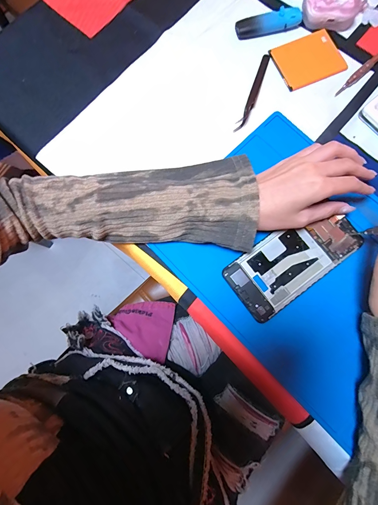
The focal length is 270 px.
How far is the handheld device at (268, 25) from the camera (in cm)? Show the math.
Opposite edges: (236, 34), (302, 12)
Real size ≈ 9.0 cm
Apparent size = sqrt((302 - 236)^2 + (34 - 12)^2) = 70 px
Depth = focal length * real size / apparent size = 270 * 9.0 / 70 = 34.7 cm
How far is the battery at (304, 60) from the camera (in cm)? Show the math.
Opposite edges: (279, 71), (337, 48)
Real size ≈ 8.0 cm
Apparent size = sqrt((337 - 279)^2 + (71 - 48)^2) = 62 px
Depth = focal length * real size / apparent size = 270 * 8.0 / 62 = 34.8 cm
